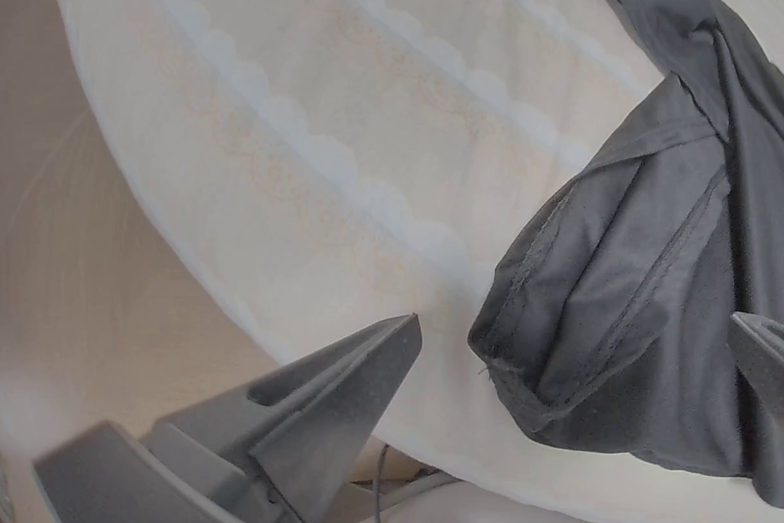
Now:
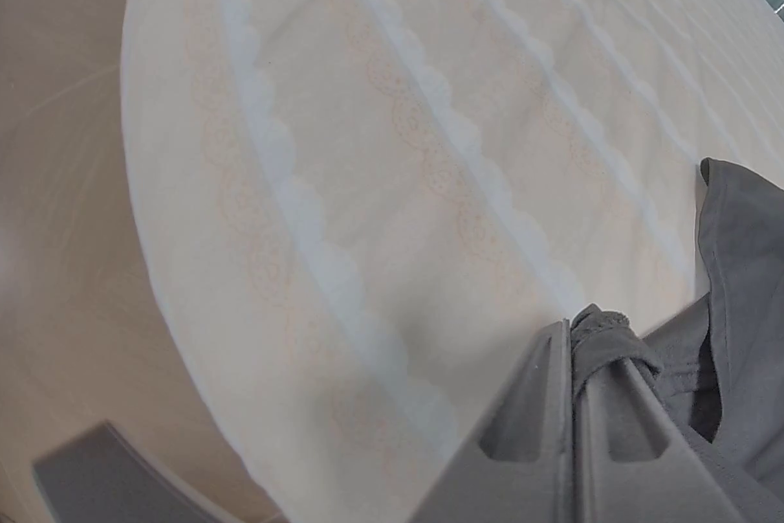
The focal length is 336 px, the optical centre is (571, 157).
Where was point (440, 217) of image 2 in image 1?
[322, 23]
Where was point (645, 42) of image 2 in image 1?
out of view
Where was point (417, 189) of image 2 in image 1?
[302, 10]
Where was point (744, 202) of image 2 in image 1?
out of view
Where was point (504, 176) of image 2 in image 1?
out of view
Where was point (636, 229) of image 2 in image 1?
[510, 10]
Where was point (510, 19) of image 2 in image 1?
out of view
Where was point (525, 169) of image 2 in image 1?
out of view
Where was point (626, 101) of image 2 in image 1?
out of view
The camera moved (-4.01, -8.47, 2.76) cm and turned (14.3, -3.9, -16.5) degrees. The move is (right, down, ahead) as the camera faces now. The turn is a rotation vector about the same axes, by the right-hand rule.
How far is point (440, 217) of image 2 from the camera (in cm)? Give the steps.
Match in image 1: (322, 23)
Lens distortion: too large to triangulate
Estimated depth ≈ 13.1 cm
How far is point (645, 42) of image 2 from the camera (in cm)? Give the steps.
Match in image 1: out of view, so can't triangulate
Estimated depth ≈ 29.5 cm
